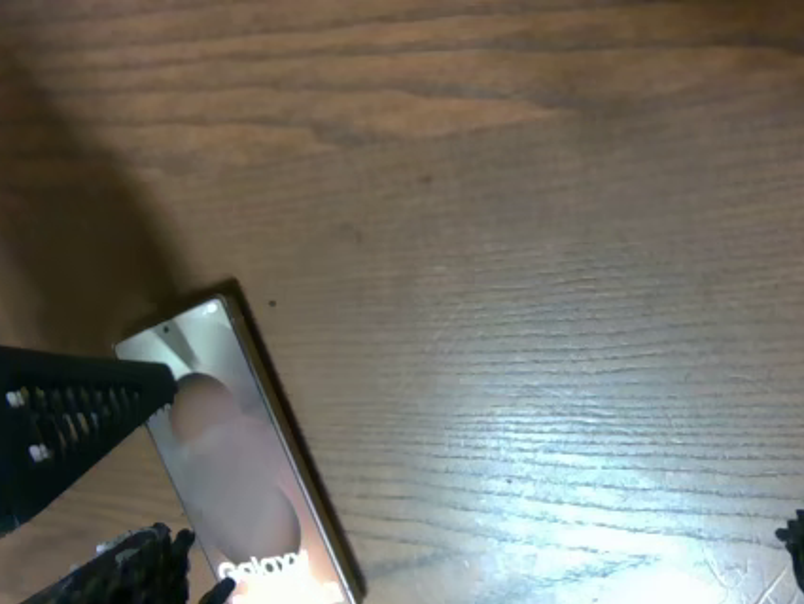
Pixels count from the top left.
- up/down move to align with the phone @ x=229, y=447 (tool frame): 9.6 centimeters down
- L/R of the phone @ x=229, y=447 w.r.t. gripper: Left
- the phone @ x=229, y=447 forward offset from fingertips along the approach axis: 17.0 centimeters
